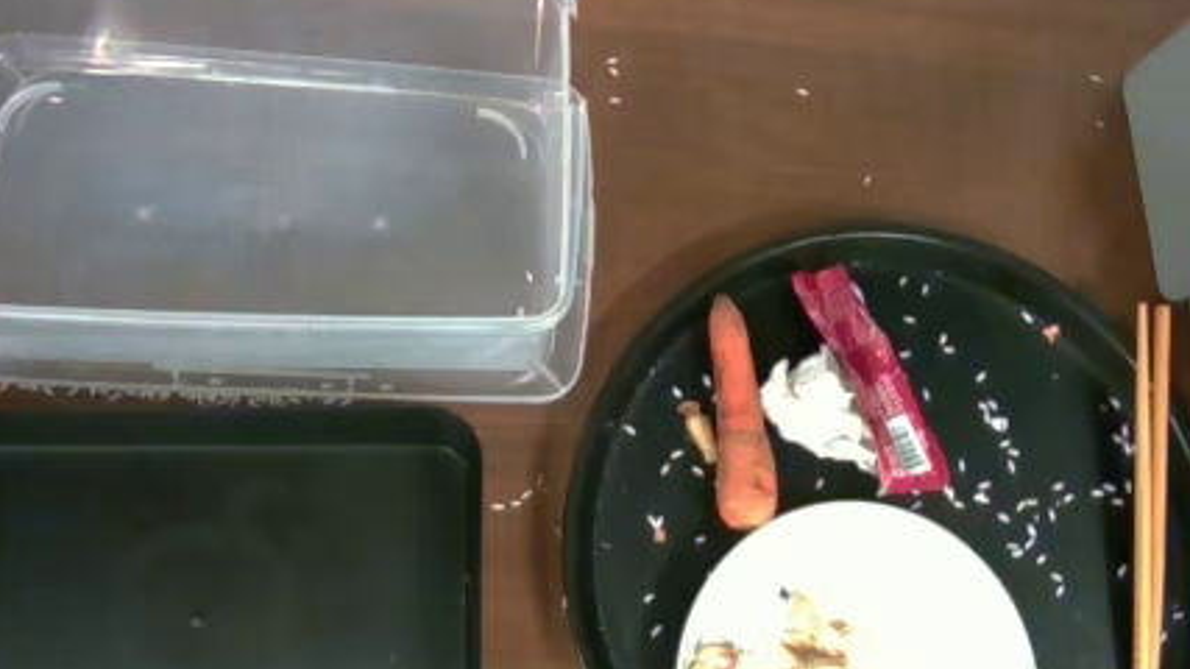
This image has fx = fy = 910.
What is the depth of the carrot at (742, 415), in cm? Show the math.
Real span ≈ 11.9 cm
Edge pixels: (738, 307), (748, 526)
Span in pixels = √((748 − 738)² + (526 − 307)²) = 219 px
Depth = focal length × real span ÷ span in pixels = 910 × 11.9 ÷ 219 = 49.4 cm
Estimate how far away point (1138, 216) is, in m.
0.566
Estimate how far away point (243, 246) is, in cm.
47.1
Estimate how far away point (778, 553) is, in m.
0.462
